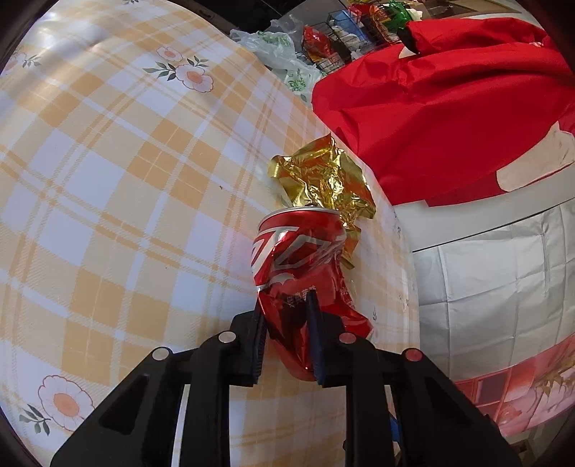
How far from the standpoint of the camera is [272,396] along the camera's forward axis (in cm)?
12.0

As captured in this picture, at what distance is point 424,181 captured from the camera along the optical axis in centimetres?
34.7

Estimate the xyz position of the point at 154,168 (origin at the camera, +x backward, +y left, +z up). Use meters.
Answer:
(-0.102, 0.072, 0.039)

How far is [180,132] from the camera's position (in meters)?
0.118

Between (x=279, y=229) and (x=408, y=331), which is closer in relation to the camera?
(x=279, y=229)

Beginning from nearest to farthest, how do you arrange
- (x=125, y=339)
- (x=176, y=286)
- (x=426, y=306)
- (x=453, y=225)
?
1. (x=125, y=339)
2. (x=176, y=286)
3. (x=453, y=225)
4. (x=426, y=306)

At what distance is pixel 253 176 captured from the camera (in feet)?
0.524

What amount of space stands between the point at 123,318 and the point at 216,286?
54 millimetres

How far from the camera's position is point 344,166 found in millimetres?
246

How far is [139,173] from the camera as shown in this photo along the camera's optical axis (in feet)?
0.310

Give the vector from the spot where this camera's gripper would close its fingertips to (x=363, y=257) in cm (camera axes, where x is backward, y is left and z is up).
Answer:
(-14.5, -10.1, 1.0)

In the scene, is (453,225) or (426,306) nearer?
(453,225)

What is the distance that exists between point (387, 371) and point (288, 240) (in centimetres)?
7.6

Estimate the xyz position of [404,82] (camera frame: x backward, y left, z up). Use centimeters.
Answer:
(-22.6, -17.3, 22.8)

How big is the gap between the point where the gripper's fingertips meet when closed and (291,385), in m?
0.072

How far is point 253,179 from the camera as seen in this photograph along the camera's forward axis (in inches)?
6.27

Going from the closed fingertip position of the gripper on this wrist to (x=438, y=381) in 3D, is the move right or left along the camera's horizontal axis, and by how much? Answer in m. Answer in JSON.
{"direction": "right", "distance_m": 0.050}

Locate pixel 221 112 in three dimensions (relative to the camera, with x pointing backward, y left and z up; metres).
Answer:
(-0.150, 0.051, 0.100)

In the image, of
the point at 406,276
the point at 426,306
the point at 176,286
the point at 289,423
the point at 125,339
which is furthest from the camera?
the point at 426,306

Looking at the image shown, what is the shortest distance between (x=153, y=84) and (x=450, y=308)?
2.875ft

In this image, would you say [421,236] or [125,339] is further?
[421,236]

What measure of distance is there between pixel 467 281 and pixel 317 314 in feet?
2.415

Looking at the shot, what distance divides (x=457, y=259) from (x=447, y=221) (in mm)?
186

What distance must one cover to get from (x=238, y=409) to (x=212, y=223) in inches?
4.44

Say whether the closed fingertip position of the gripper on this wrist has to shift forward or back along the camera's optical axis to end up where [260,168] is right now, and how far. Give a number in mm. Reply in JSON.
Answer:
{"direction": "forward", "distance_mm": 38}

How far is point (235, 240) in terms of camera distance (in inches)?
5.27

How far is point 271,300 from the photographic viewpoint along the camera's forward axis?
110 millimetres
